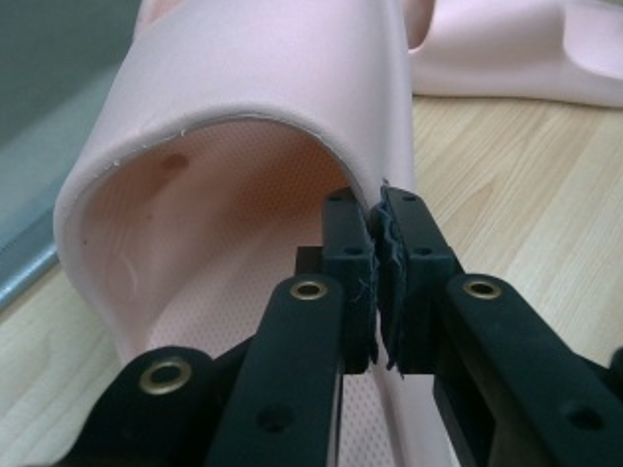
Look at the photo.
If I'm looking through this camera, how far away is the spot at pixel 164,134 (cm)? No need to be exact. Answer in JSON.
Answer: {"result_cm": 10}
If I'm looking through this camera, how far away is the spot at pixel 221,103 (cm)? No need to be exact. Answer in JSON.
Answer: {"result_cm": 10}
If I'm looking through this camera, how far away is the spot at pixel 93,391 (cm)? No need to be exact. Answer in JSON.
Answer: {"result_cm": 22}
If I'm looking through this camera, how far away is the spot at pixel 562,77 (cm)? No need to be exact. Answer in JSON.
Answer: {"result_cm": 29}
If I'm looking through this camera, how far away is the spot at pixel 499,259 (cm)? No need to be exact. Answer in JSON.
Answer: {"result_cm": 26}
